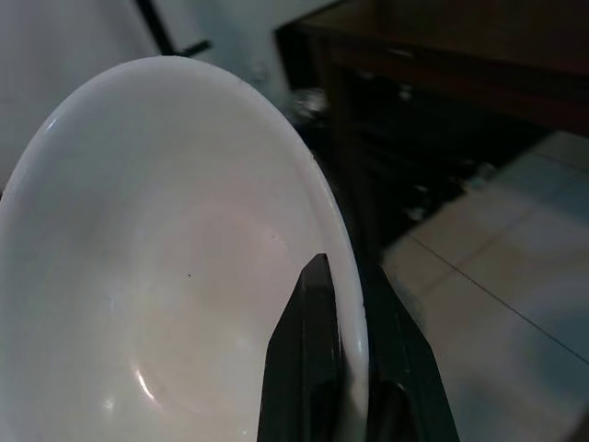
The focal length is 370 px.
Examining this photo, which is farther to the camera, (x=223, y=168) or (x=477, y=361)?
(x=477, y=361)

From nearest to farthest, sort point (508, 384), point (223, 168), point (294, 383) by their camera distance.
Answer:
point (294, 383) < point (223, 168) < point (508, 384)

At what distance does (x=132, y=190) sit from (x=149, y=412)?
0.079 m

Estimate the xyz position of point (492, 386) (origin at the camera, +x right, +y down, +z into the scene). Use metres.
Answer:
(0.439, 0.377, 0.828)

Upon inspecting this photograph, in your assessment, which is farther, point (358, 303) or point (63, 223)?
point (63, 223)

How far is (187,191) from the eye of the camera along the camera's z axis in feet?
0.432

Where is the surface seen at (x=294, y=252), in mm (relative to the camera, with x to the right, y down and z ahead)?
(0, 11, 110)

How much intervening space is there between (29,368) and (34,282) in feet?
0.101

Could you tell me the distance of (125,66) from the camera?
0.107 m

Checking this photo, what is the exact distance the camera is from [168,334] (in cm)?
13.6

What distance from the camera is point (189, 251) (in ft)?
0.446

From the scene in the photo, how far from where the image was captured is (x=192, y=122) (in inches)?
4.39

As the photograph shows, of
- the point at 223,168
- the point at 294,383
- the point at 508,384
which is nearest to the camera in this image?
the point at 294,383

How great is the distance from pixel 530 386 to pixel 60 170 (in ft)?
3.241

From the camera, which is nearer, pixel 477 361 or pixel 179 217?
pixel 179 217

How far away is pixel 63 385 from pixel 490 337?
957mm

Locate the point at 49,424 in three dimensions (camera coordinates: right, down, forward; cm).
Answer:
(-8.6, 7.3, 13.0)

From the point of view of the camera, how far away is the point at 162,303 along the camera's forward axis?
13.9 centimetres

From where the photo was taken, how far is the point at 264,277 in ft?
0.392

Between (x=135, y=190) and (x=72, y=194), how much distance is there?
0.074 ft

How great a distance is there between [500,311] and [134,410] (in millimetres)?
979

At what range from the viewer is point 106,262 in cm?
14.2

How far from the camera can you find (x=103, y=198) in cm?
13.5
